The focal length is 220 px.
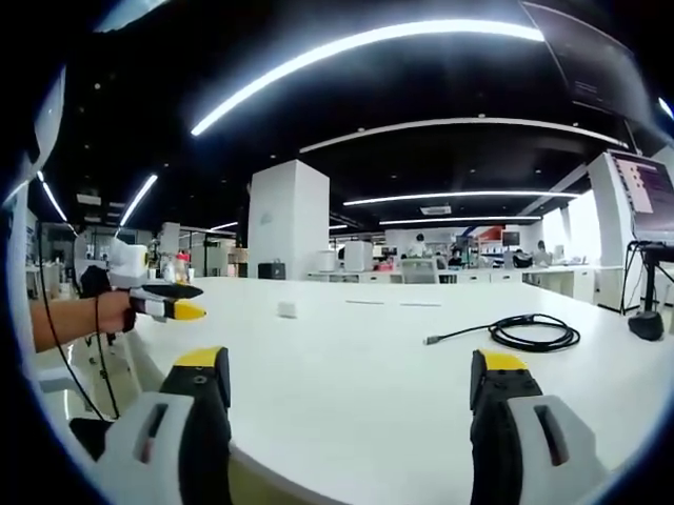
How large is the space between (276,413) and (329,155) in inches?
153.57

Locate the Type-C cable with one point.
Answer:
[521, 334]

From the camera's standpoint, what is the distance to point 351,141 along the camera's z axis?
3.16m

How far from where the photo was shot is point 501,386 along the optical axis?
63 mm

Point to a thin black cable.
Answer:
(103, 365)

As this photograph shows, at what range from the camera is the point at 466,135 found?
267.1 cm

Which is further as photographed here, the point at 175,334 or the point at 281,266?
the point at 281,266

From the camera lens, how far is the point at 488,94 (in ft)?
5.64

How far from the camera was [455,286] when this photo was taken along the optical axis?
101.3 centimetres

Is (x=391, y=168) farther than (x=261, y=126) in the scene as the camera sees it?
Yes

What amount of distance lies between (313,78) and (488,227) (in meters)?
5.62

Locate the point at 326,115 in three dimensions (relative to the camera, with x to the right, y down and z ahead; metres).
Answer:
(-0.293, -1.856, 2.476)

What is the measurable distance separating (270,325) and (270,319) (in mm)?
56

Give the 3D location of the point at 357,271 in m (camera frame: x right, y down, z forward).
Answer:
(0.106, 0.196, 2.908)

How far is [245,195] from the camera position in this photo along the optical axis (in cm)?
433.2

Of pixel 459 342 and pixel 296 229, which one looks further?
pixel 296 229

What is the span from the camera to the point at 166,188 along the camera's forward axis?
12.137 ft

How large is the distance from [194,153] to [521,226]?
801.7 cm

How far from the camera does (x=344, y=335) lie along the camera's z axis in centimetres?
36.6
